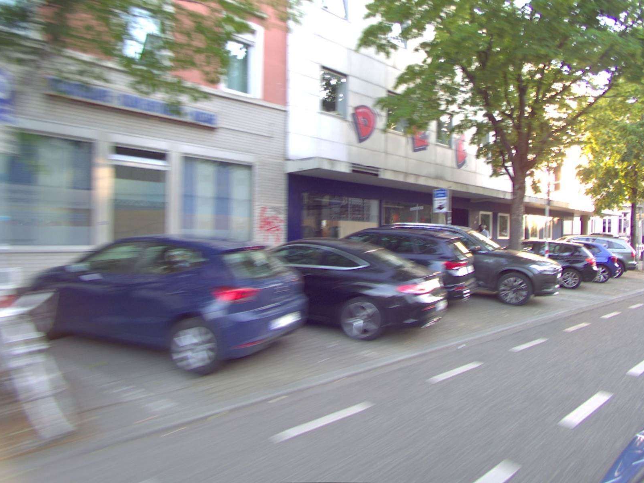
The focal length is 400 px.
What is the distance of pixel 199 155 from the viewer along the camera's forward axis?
10388 millimetres

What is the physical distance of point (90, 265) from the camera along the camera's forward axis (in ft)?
16.8

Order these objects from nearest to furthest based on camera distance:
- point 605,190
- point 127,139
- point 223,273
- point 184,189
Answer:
point 223,273 → point 127,139 → point 184,189 → point 605,190

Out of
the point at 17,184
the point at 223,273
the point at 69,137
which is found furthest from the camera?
the point at 69,137

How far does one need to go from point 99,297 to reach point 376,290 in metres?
3.58

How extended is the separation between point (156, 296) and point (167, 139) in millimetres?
6448

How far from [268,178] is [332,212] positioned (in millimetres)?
8549

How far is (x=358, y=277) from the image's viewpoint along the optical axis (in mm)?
5986

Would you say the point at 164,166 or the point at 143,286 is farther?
the point at 164,166

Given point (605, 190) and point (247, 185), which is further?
point (605, 190)

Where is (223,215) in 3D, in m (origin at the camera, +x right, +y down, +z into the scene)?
(-2.71, -0.68, 11.00)

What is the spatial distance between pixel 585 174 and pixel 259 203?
14.4m

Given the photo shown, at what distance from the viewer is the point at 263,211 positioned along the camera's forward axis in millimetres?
11623

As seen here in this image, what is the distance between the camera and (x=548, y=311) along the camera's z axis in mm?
8379

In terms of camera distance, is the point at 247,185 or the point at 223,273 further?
the point at 247,185

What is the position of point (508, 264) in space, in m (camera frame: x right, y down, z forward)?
(4.29, 0.50, 9.13)

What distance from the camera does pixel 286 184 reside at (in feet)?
39.7

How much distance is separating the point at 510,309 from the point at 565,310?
4.29 ft

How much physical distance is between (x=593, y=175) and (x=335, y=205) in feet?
38.7

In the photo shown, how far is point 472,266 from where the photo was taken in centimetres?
834

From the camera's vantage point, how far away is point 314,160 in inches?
431

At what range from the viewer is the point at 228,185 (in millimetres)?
11073

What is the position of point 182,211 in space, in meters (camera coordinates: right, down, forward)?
(-3.60, -0.74, 10.33)
